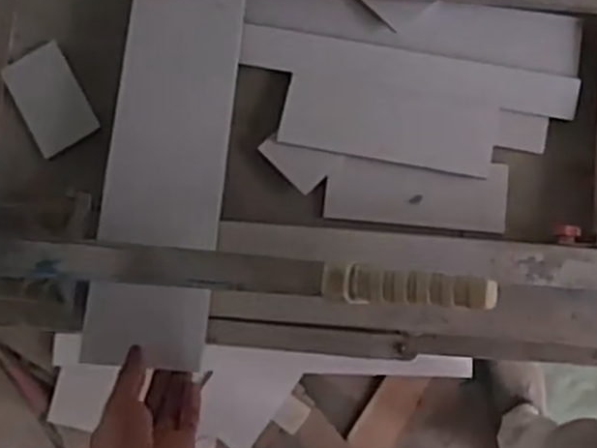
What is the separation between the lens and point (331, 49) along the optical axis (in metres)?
0.851

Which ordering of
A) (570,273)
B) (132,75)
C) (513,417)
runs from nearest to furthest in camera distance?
1. (570,273)
2. (132,75)
3. (513,417)

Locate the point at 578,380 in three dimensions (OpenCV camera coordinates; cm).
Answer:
(53.6, 30.0, 148.5)

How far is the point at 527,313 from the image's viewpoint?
78.6 cm

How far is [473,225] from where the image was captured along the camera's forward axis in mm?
820

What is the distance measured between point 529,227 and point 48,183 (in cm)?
53.7

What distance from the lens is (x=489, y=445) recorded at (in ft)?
4.939

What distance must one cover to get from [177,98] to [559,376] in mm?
1003

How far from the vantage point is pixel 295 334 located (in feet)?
2.748

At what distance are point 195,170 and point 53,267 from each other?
0.772 ft

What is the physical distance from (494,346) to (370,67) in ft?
1.072

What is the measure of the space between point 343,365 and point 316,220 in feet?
2.487

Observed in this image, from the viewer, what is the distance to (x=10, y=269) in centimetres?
64.1

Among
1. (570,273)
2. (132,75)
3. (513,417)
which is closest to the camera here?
(570,273)

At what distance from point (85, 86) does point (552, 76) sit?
528 millimetres

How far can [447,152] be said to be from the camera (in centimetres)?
83.1

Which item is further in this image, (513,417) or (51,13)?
(513,417)

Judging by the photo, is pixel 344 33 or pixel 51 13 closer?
pixel 344 33

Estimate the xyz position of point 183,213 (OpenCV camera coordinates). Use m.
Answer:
(-0.117, -0.013, 0.831)

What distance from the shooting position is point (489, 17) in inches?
32.24

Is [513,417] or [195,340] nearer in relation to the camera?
[195,340]

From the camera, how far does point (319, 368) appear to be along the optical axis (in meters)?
1.552

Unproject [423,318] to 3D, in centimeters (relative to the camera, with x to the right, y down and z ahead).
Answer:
(12.8, 9.6, 80.1)
